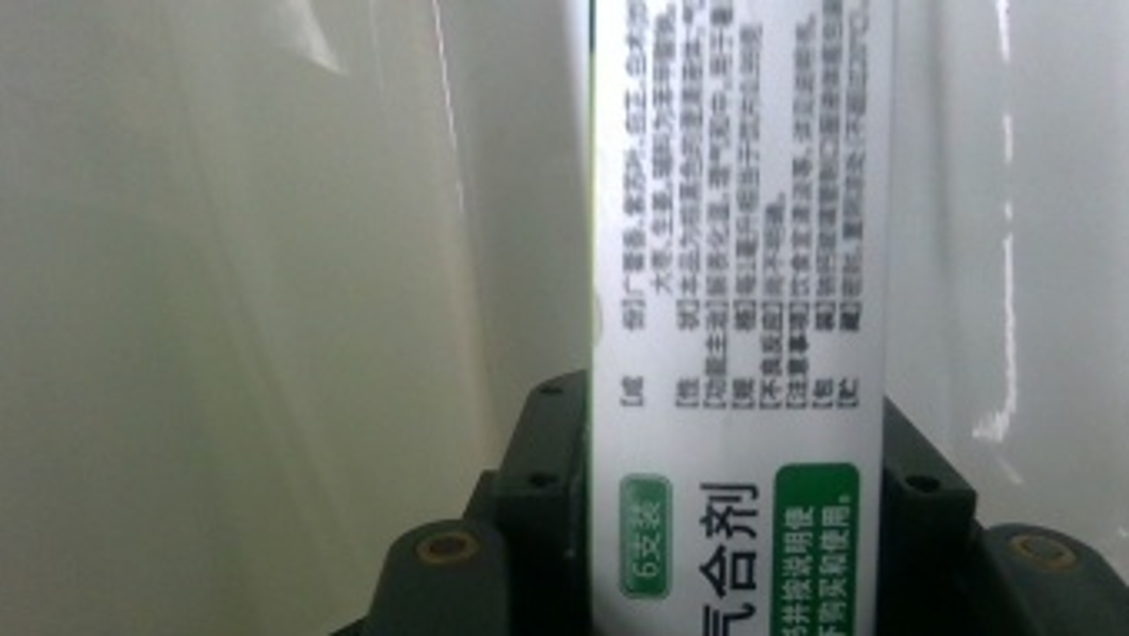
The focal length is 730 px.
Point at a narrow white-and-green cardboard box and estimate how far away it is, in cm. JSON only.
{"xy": [741, 81], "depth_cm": 6.8}
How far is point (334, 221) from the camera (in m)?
0.175
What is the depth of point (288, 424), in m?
0.188
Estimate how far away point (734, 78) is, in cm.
6.8
